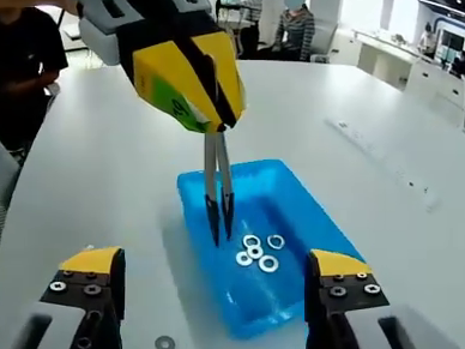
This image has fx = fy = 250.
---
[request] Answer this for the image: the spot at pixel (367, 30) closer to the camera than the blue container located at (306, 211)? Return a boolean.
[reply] False
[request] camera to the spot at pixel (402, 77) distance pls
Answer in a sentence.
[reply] The spot at pixel (402, 77) sits about 2.56 m away.
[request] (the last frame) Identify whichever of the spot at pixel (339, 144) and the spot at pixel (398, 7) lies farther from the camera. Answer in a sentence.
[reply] The spot at pixel (398, 7) is the farther one.
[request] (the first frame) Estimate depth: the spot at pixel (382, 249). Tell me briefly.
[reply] 0.26 m or so.
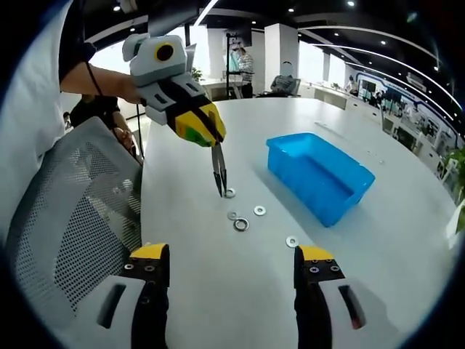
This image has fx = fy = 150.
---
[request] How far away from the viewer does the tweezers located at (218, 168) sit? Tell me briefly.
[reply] Roughly 0.18 m.
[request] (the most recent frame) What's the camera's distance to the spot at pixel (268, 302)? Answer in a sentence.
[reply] The spot at pixel (268, 302) sits about 0.11 m away.
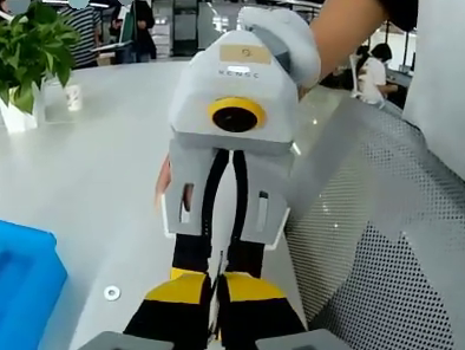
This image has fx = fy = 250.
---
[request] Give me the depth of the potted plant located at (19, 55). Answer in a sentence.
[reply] I'd estimate 0.33 m.
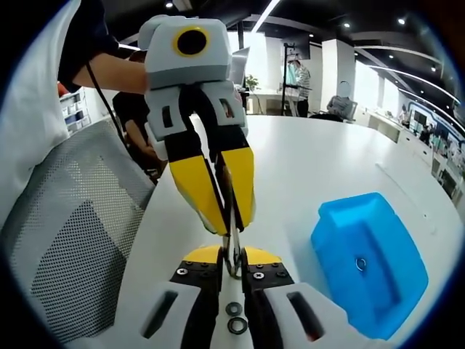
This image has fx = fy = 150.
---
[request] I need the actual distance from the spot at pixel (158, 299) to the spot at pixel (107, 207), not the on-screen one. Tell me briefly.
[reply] Around 0.19 m, point to point.
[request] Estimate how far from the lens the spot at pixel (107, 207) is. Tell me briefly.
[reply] 0.16 m.
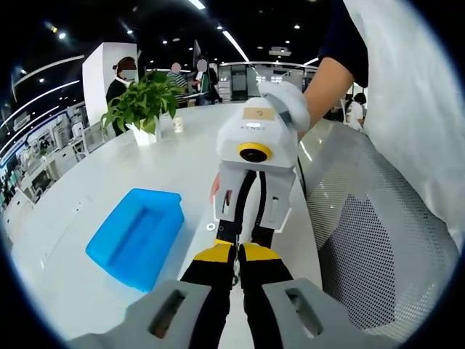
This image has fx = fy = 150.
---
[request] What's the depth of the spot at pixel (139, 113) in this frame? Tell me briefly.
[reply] Roughly 0.49 m from the viewpoint.
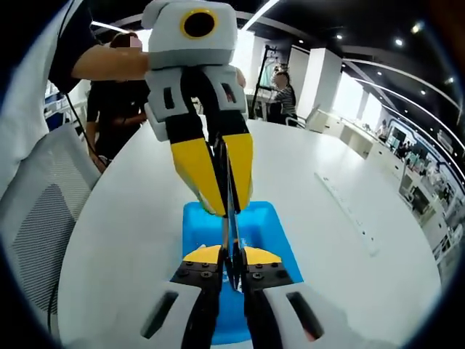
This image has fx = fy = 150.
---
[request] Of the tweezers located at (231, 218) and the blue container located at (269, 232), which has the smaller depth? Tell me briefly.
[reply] the tweezers
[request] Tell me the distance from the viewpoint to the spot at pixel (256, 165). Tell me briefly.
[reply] Around 0.39 m.
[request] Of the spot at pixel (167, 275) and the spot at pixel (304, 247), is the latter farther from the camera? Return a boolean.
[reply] True
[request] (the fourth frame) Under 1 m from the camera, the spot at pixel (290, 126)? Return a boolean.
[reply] True
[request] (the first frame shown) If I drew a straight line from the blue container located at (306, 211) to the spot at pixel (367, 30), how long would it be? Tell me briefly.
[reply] Roughly 5.51 m in a straight line.
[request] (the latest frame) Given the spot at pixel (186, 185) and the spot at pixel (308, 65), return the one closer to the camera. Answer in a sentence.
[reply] That's the spot at pixel (186, 185).
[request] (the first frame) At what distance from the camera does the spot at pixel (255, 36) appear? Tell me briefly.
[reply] Estimated at 2.38 m.
